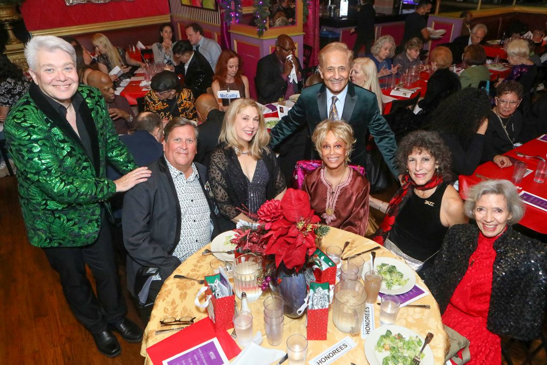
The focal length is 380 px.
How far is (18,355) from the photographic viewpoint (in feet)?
8.67

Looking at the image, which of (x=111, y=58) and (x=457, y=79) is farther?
(x=111, y=58)

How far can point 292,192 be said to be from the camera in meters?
1.34

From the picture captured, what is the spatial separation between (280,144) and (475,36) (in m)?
4.68

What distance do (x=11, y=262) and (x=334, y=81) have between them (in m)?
3.37

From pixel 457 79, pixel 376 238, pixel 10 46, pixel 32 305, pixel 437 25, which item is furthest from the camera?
pixel 437 25

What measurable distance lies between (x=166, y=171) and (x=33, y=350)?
1.70 metres

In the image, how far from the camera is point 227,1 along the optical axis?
643cm

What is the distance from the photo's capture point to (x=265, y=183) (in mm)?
2738

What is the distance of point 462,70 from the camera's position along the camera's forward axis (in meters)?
4.98

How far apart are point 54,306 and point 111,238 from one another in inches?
47.6

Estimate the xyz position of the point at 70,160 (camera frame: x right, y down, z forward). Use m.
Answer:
(-1.03, -0.11, 1.92)

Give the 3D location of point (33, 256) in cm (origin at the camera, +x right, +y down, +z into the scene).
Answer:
(-232, 71, 365)

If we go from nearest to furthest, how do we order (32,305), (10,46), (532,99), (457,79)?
(32,305)
(457,79)
(532,99)
(10,46)

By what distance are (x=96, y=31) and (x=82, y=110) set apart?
718 centimetres

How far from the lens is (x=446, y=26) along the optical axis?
8.85 m

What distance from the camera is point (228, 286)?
1.58 meters

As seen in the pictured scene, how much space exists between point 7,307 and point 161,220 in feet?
6.07

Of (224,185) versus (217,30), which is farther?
(217,30)

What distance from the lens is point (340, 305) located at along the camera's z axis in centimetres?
154

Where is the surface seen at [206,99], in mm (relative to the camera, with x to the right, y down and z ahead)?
(-622, -768, 3508)

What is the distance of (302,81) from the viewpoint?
5.47 m

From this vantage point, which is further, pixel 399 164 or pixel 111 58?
pixel 111 58
